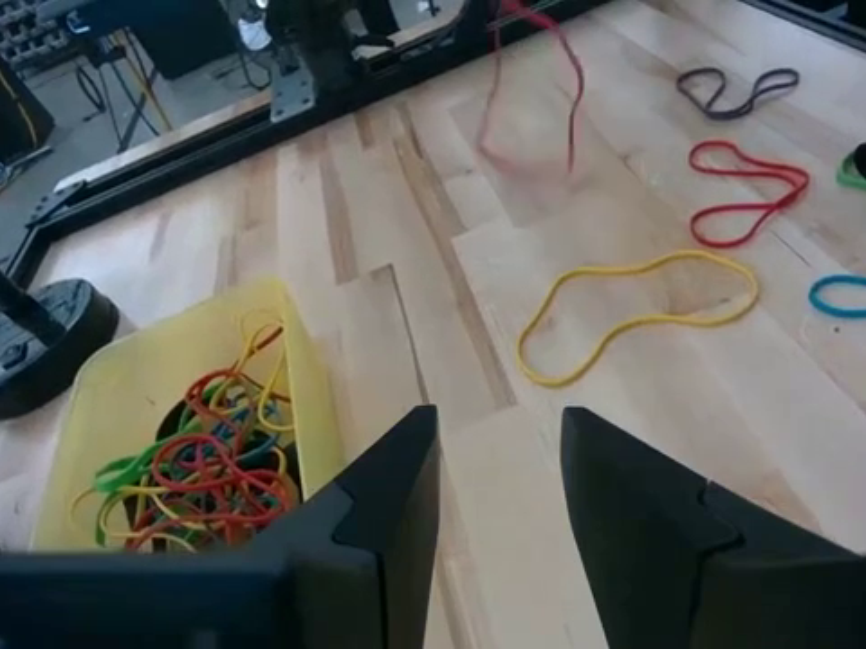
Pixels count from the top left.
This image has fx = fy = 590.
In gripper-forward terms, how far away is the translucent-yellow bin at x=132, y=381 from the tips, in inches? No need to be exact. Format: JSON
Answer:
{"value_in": 8}
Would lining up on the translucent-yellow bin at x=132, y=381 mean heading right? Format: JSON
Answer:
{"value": false}
